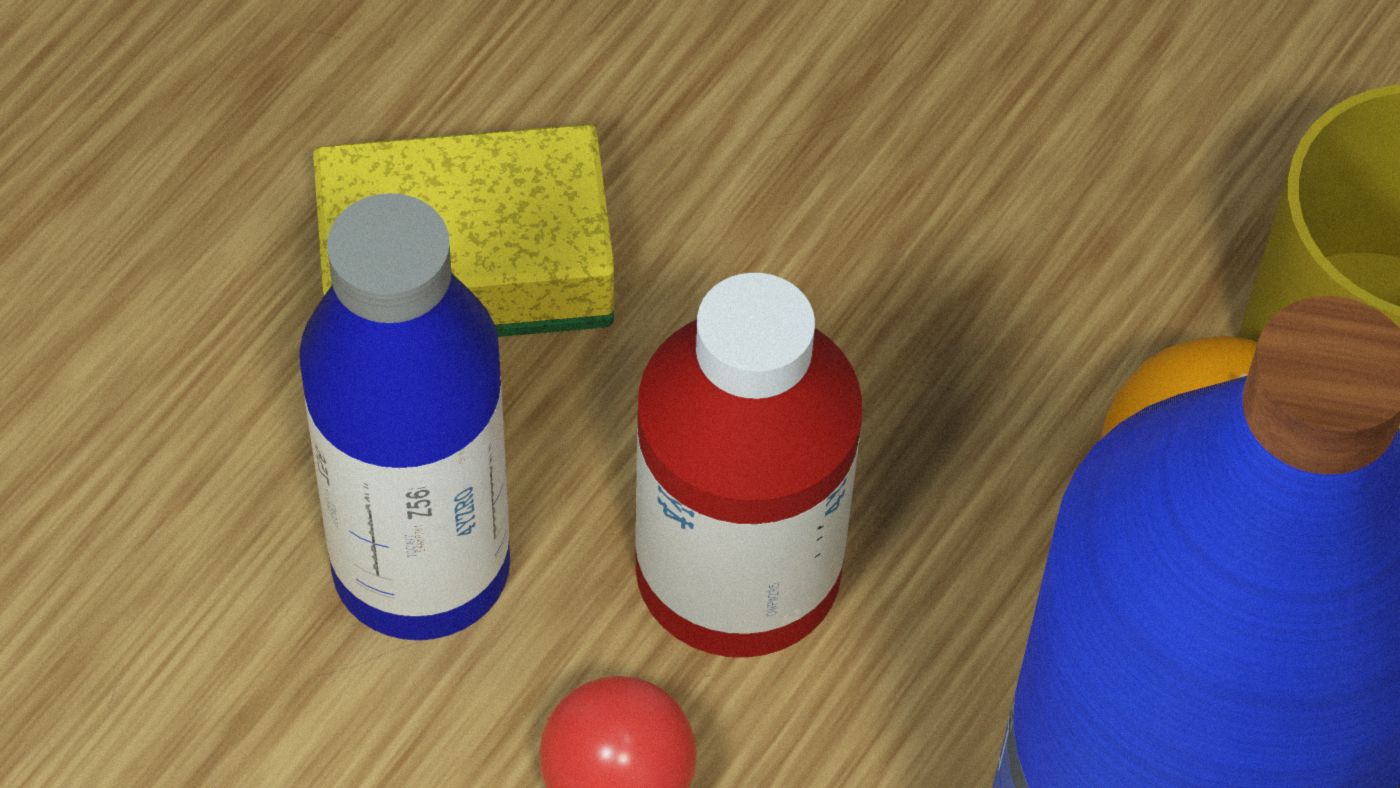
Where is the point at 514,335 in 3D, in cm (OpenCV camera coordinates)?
(-5.6, -1.8, 97.2)

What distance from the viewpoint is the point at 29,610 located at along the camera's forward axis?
0.921 metres

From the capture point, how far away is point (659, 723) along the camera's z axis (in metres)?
0.862

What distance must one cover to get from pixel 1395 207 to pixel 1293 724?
1.180ft

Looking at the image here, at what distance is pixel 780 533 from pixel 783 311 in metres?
0.067

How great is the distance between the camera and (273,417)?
3.138 ft

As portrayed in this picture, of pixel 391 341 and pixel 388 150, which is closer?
pixel 391 341

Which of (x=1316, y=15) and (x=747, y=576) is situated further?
(x=1316, y=15)

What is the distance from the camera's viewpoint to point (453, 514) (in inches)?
34.01

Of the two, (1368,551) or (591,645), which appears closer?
(1368,551)

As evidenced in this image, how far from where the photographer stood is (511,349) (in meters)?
0.971

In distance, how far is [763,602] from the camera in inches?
35.07

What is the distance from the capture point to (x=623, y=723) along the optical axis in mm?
859

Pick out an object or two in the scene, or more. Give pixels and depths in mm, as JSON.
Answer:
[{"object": "sponge", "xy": [496, 216], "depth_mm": 959}]

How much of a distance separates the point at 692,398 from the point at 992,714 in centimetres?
14.3

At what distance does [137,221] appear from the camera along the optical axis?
0.992 m

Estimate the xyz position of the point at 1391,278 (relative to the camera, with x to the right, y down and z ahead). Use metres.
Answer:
(0.211, -0.035, 0.987)

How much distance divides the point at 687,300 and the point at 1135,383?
147mm
